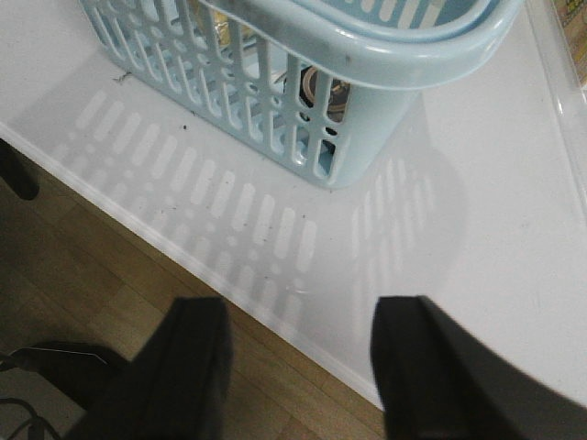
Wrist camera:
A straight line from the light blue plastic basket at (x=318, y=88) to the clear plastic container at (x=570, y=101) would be 309 millimetres long.
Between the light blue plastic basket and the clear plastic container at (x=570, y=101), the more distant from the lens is the clear plastic container.
